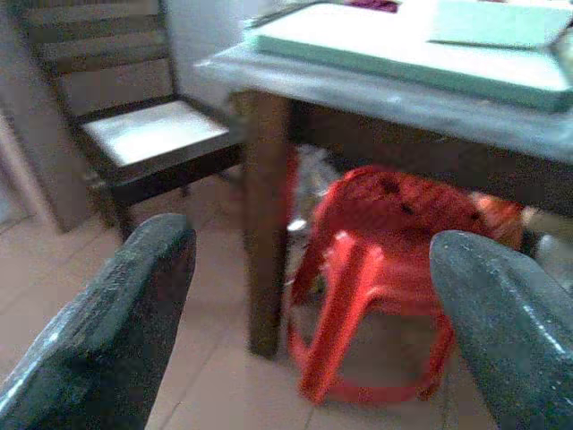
depth from camera for the spot at pixel column 314, row 104
A rough figure will do. -> 17 inches
Under 48 inches from the camera, the spot at pixel column 371, row 214? -> yes
Is the distance from the camera to the spot at pixel column 387, row 191 greater than the distance to the spot at pixel column 537, row 80? -> yes
Let me check the distance from the spot at pixel column 387, row 191 to the spot at pixel column 303, row 217. A rough figure will do. -> 14 inches
distance from camera to the spot at pixel column 303, row 217? A rough figure will do. -> 40 inches
what is distance of the spot at pixel column 550, row 293 to the camera
A rough figure will do. -> 3 inches
i need the depth for the spot at pixel column 426, row 388
A rough figure will do. -> 30 inches
